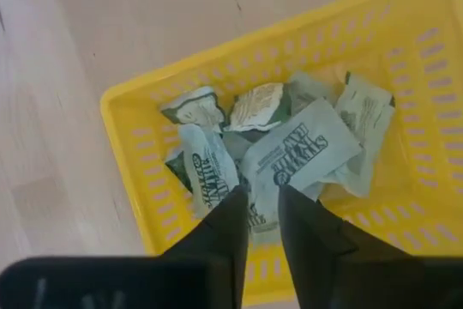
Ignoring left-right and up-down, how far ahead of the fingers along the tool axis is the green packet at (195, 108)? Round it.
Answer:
approximately 5 cm
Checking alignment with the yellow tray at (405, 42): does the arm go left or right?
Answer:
right
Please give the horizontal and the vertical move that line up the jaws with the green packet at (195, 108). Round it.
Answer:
3 cm left, then 3 cm up
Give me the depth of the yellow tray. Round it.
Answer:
approximately 13 cm
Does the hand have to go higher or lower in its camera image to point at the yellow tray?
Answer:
up
